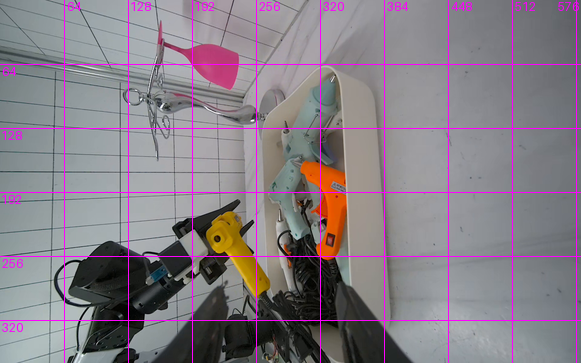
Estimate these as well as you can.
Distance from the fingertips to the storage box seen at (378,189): 0.221 metres.
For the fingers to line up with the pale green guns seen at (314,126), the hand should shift 0.045 metres to the right.
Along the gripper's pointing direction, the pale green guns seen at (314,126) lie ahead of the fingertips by 0.242 metres.
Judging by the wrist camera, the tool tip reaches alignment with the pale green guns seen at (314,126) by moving up.
